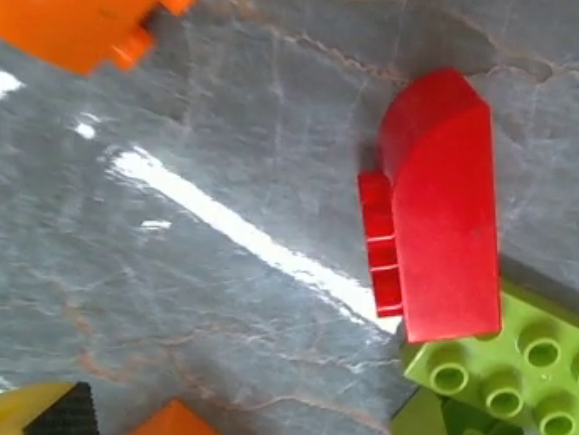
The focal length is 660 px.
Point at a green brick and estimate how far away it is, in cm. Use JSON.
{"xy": [538, 365], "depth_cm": 15.5}
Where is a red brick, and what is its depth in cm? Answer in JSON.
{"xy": [442, 211], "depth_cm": 12.1}
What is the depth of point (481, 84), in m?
0.14
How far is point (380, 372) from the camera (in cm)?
17.2
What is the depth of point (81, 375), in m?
0.17
